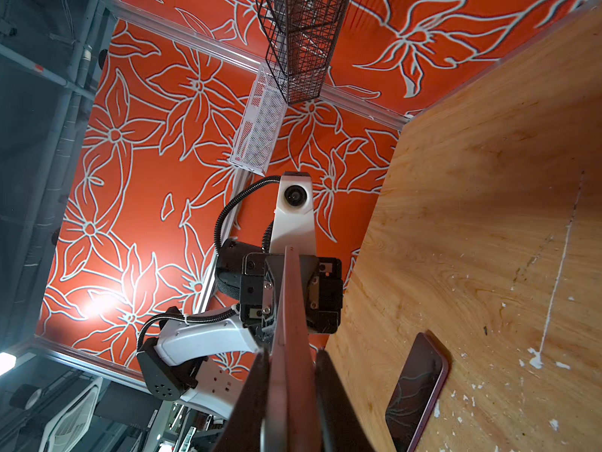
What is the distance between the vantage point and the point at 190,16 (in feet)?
2.169

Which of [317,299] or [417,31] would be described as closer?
[317,299]

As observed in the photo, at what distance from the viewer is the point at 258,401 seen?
0.230 ft

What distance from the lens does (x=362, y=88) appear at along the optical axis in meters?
0.716

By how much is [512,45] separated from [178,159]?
83.1 cm

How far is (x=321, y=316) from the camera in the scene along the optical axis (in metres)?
0.238

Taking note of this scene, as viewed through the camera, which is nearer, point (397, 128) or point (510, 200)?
point (510, 200)

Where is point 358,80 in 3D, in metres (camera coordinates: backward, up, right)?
(-0.690, 0.372, 0.155)

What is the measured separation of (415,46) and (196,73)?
629 mm

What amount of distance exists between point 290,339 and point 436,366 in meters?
0.325

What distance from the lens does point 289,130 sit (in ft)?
2.636

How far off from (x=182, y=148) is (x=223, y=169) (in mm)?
143

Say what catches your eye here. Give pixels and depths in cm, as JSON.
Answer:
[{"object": "phone", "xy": [417, 392], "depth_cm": 36.0}]

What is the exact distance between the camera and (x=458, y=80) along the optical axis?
54.2 cm

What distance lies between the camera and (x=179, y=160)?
2.603 feet

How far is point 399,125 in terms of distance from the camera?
799 millimetres

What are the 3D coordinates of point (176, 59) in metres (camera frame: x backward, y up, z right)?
(-0.765, 0.487, -0.391)
